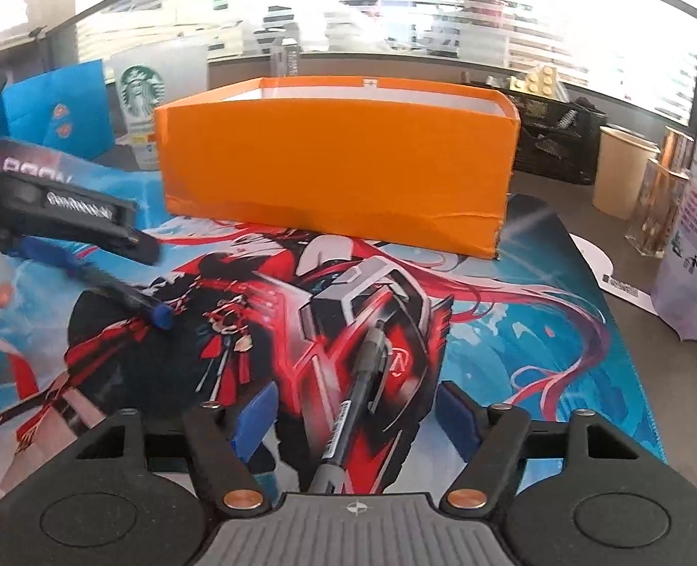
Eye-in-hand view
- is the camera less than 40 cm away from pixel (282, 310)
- Yes
